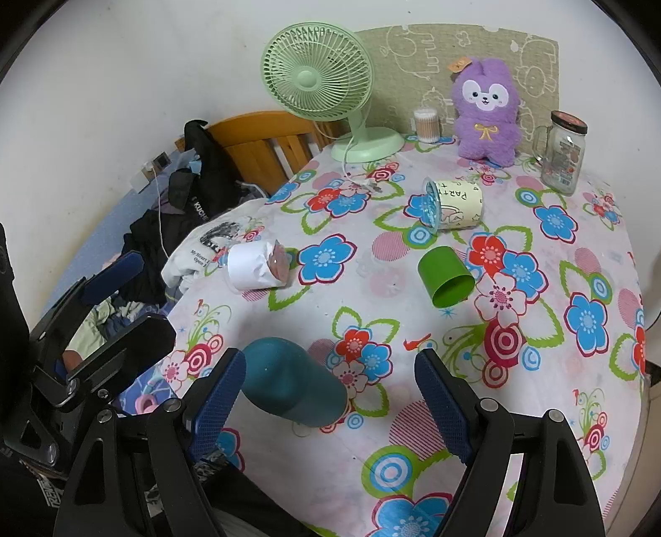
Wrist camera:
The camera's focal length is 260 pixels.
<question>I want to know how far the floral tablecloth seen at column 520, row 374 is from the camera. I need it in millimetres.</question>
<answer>~188 mm.</answer>
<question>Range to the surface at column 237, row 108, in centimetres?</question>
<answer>~77.1 cm.</answer>
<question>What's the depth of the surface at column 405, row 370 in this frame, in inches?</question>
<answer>~9.2 in.</answer>
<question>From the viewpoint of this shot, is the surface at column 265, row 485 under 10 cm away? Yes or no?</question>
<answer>No.</answer>
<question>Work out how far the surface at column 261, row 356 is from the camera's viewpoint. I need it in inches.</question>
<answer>~6.5 in.</answer>
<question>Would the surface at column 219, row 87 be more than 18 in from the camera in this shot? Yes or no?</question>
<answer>Yes.</answer>
